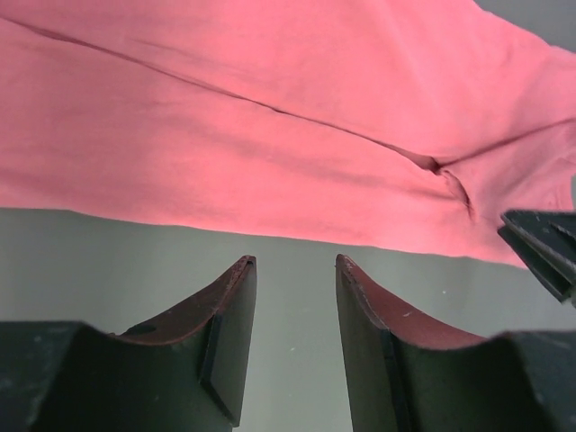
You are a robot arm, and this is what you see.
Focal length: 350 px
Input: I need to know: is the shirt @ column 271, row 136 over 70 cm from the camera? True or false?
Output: False.
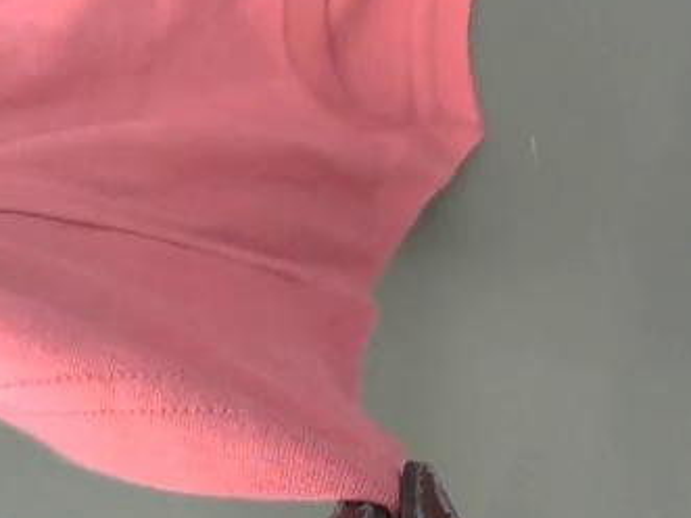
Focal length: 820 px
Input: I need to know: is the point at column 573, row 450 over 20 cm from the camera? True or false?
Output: True.
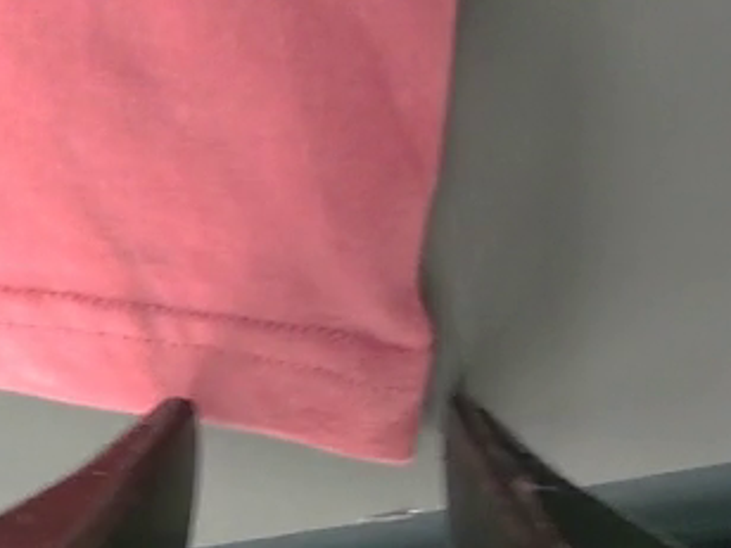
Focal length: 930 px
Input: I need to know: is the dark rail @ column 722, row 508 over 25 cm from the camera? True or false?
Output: False.
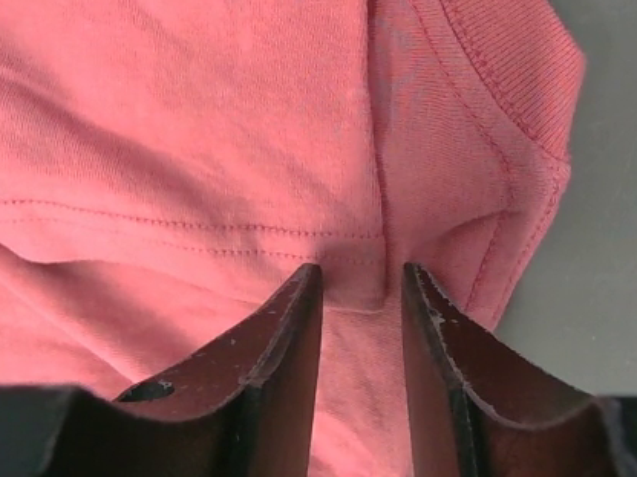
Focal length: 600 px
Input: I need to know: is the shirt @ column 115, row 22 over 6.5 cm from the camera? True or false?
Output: True.
